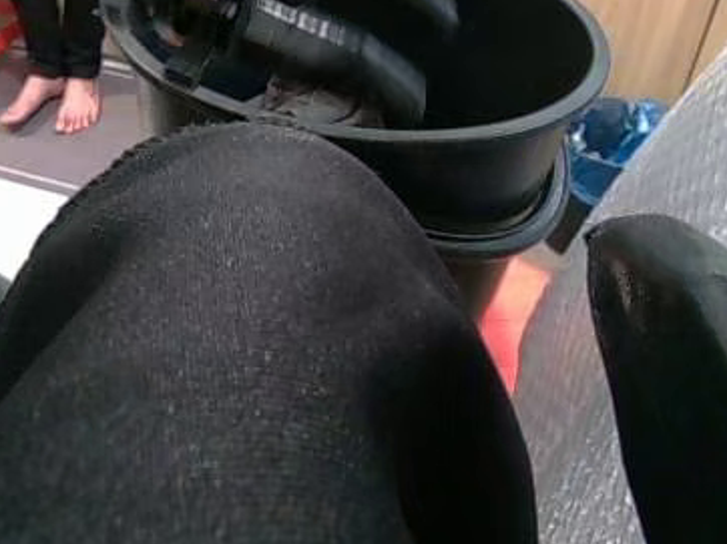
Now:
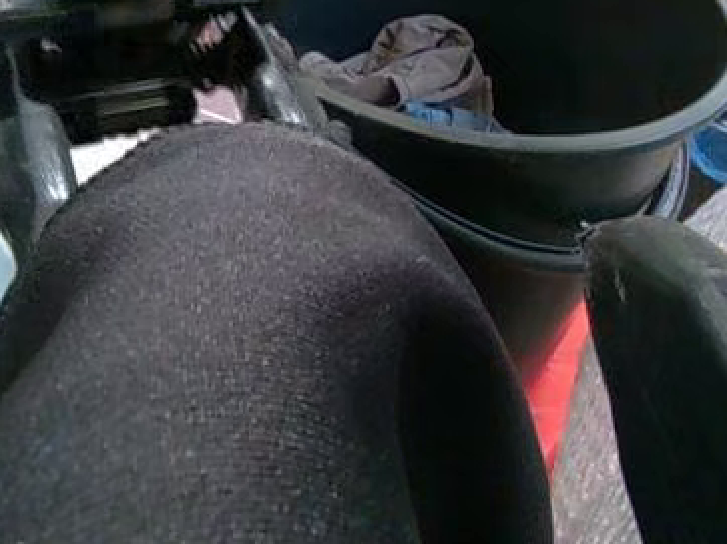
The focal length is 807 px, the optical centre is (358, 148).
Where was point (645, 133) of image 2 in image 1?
[530, 121]
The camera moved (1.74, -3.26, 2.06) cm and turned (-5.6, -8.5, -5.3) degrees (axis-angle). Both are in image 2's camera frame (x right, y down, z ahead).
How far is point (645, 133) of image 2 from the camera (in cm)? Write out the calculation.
Match in image 1: (530, 121)
Lens distortion: small
Without the rotation = (530, 121) rotated by (5.6, 8.5, 5.3) degrees = (668, 61)
Disparity in y = 61 - 133 = -72 px
Pixels from centre = 61 - 148 = -87 px
Depth = (focal length * move down - pixels from centre * move ahead) / disparity = (807 * (-3.26) - (-87) * 2.06) / (-72) = (-2630.82 - (-179.22)) / (-72) = -2451.6 / (-72) = 34.0 cm
